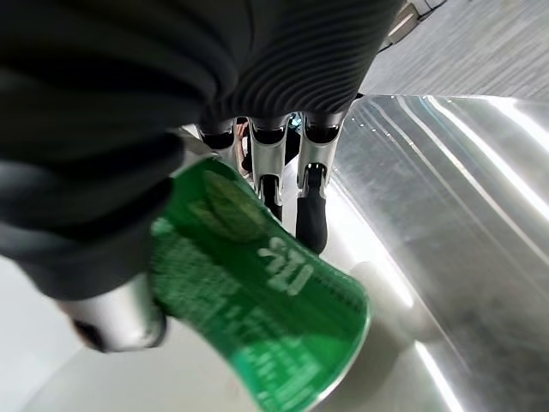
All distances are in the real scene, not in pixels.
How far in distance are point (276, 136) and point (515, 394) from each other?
0.492ft

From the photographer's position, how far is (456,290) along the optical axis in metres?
0.146

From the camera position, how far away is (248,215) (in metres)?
0.087

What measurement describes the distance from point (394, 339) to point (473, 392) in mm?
39

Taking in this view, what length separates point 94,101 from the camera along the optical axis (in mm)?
42

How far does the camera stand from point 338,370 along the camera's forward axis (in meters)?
0.076

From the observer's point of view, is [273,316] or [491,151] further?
[491,151]

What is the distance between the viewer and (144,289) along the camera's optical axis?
66 mm

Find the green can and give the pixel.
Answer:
(256,318)

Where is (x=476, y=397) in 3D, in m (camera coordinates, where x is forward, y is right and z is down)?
(0.116, 0.093, 0.077)

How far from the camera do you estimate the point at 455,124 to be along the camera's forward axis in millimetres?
216

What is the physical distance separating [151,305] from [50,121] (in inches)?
1.90

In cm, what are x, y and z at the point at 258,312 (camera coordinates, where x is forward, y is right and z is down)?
(7.8, -0.1, 2.7)

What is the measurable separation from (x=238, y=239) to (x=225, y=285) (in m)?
0.014

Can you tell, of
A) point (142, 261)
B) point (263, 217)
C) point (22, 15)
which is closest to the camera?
point (22, 15)

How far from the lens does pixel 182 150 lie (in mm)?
63

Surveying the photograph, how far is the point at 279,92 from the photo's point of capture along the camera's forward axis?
0.083 metres

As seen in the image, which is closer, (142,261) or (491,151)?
(142,261)
